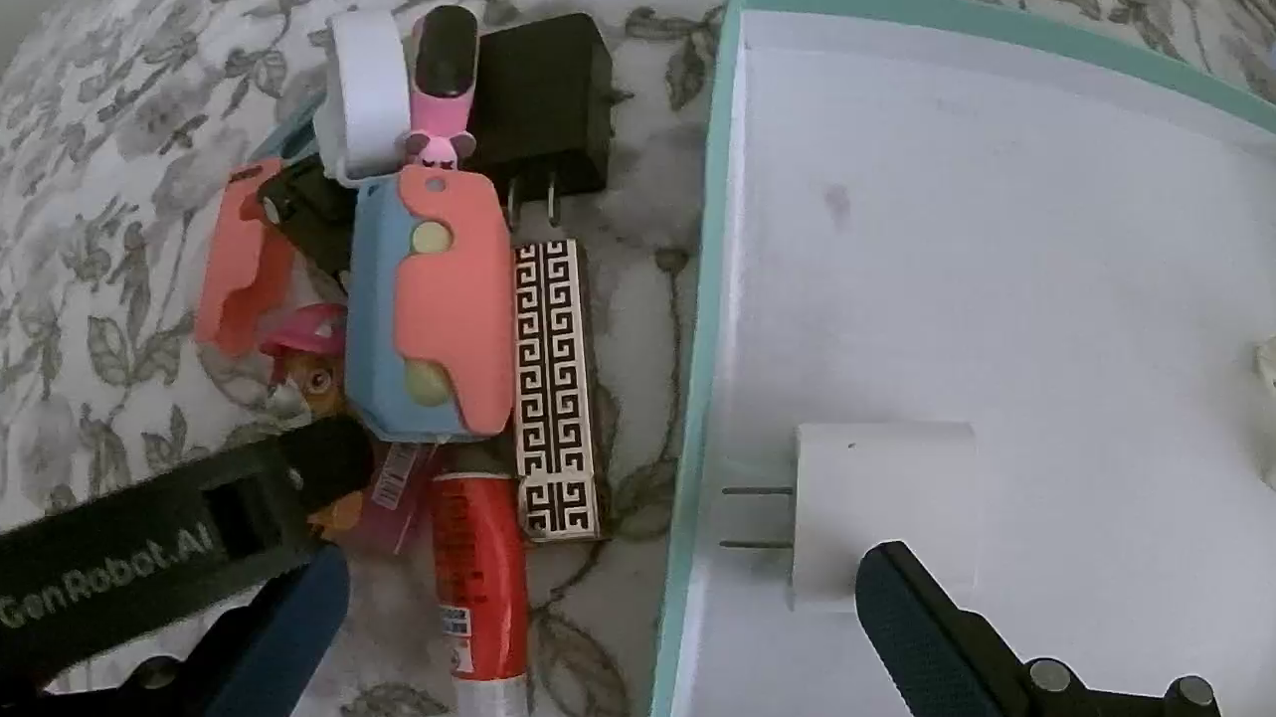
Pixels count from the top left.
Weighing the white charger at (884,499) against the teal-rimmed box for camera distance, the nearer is the white charger.
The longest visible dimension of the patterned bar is seventy-eight millimetres.
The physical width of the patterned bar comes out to nineteen millimetres.
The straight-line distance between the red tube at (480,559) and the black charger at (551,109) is one hundred twenty millimetres.
